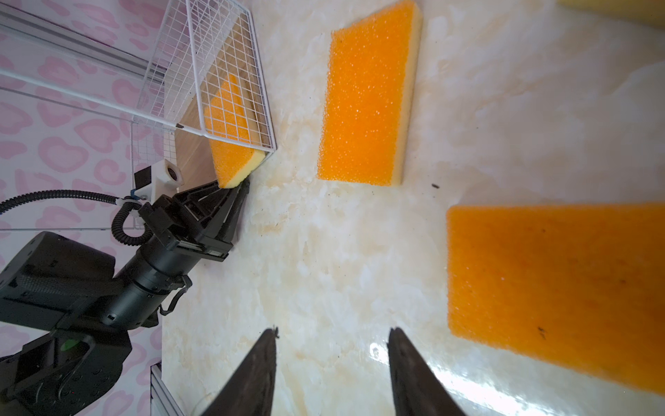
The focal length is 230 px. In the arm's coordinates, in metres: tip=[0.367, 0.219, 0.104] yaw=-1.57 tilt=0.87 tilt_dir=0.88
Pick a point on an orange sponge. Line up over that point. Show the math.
Orange sponge: pixel (229, 111)
Spot straight below the gripper: (418, 289)
Offset right in the picture ≈ -0.203 m
Offset up in the picture ≈ 0.164 m
Picture right, in the arm's axes = (cos(yaw), sin(yaw)) = (cos(-1.57), sin(-1.57)) = (0.001, -1.000)
Picture up, in the arm's axes = (-sin(yaw), cos(yaw)) = (1.000, 0.001)
Move = offset right · picture right + offset up · picture up = -0.203 · (0.001, -1.000) + 0.164 · (1.000, 0.001) = (0.164, 0.203) m
Target = tip + move = (0.367, 0.219) + (0.164, 0.203) = (0.531, 0.422) m
Length of the move = √(0.164² + 0.203²) = 0.261 m
Already lined up (within 0.02 m)? 0.261 ≥ 0.02, so no
